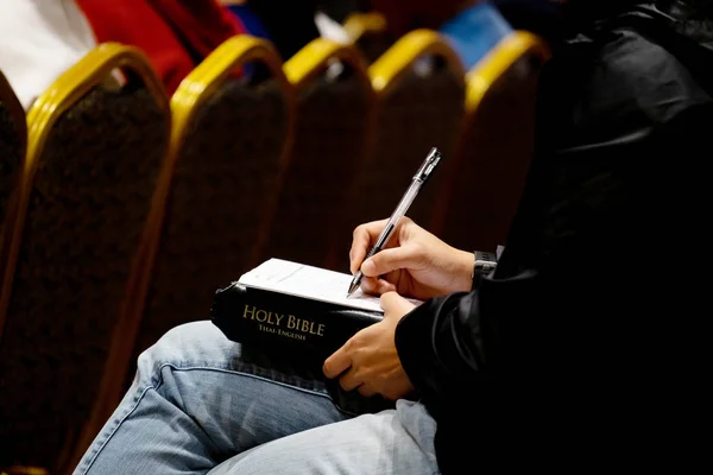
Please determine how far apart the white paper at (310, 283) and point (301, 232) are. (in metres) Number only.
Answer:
0.68
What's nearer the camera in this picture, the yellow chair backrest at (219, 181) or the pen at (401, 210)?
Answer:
pen
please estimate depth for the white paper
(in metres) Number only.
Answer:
1.34
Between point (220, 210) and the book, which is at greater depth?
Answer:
point (220, 210)
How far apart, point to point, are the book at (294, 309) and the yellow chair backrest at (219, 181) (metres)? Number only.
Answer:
0.49
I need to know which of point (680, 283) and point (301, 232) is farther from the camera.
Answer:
point (301, 232)
